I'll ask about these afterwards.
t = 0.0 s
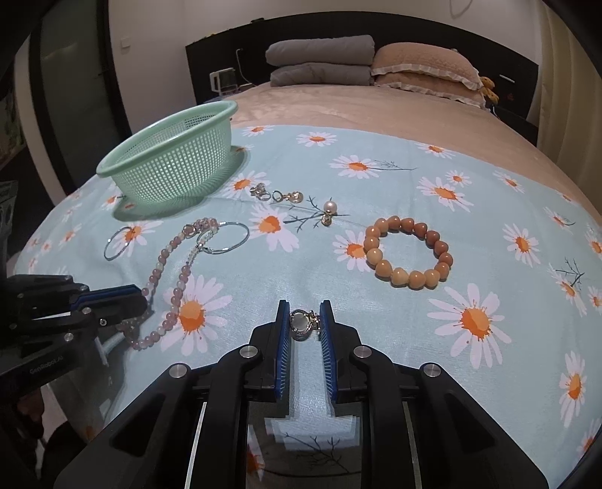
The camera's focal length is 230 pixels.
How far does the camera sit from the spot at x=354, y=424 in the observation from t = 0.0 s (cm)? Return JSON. {"value_cm": 8.8}
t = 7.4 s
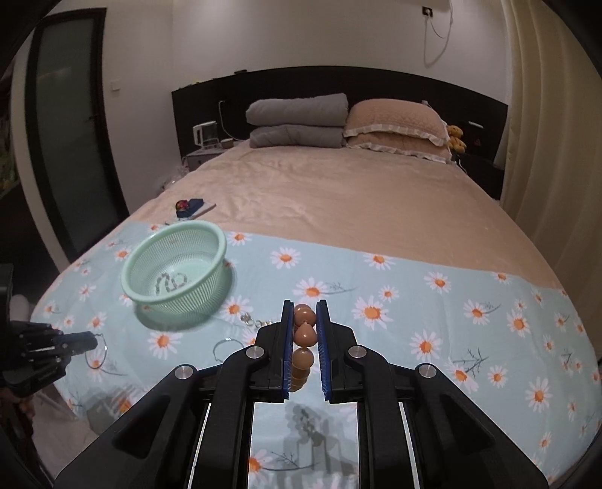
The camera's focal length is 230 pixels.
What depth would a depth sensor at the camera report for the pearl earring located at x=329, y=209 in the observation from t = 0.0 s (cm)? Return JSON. {"value_cm": 19.7}
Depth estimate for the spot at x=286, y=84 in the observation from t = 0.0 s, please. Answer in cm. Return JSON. {"value_cm": 112.7}
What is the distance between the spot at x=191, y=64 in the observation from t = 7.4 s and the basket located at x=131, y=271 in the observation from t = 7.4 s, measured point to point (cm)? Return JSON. {"value_cm": 225.2}
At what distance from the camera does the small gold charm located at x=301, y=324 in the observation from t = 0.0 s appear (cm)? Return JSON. {"value_cm": 12.6}
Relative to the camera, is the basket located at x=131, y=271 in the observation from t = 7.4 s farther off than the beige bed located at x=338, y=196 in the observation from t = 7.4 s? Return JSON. {"value": false}
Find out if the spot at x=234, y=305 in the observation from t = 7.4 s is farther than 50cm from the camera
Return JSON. {"value": false}
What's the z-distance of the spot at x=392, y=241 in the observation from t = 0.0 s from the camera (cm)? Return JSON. {"value_cm": 17.0}
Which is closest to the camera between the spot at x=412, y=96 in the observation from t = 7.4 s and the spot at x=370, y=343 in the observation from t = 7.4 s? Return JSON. {"value": "spot at x=370, y=343 in the observation from t = 7.4 s"}
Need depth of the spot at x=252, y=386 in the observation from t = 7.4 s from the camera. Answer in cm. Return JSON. {"value_cm": 6.1}
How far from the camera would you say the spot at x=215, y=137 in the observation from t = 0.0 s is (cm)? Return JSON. {"value_cm": 22.5}
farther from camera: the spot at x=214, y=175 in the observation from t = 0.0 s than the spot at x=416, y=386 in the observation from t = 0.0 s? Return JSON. {"value": true}
